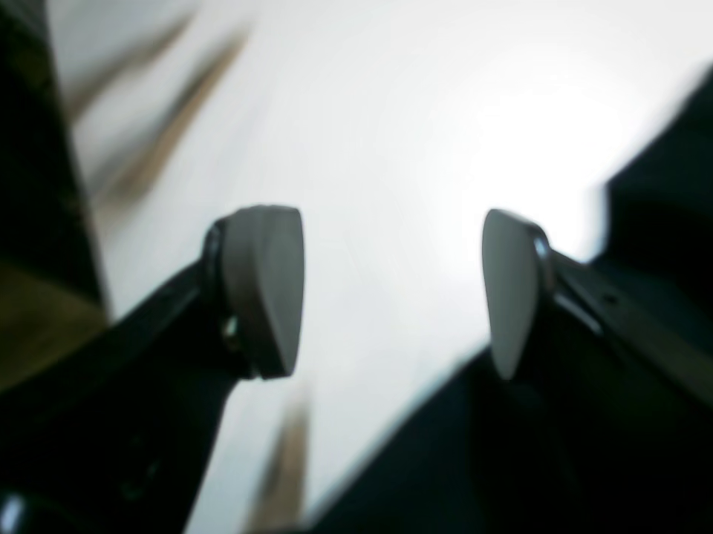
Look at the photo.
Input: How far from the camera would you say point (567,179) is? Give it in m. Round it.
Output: 0.15
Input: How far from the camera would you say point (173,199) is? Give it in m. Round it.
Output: 0.21
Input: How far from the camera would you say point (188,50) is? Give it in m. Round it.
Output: 0.26
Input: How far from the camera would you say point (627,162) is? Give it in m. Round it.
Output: 0.15
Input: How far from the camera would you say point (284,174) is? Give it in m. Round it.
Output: 0.20
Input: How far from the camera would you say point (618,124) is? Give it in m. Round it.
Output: 0.15
